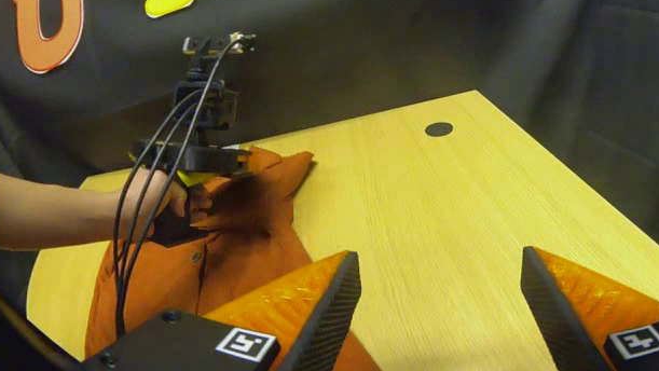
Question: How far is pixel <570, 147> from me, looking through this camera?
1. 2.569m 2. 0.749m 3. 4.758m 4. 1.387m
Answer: 2. 0.749m

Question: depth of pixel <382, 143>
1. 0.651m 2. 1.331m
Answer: 1. 0.651m

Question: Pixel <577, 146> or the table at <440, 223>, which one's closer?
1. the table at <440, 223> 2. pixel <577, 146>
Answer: 1. the table at <440, 223>

